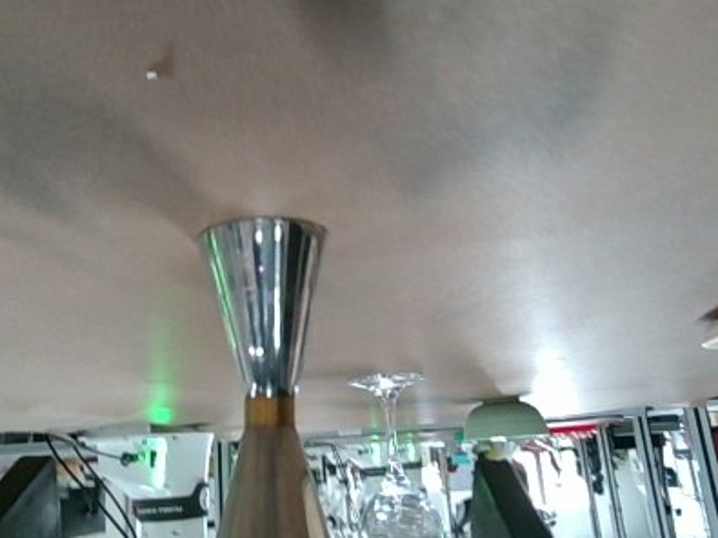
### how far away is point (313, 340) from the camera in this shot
approximately 405 millimeters

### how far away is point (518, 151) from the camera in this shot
approximately 168 millimeters

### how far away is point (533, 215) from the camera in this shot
approximately 217 millimeters

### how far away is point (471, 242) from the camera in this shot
approximately 240 millimeters

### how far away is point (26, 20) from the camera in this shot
approximately 100 millimeters

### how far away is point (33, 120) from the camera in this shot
approximately 130 millimeters

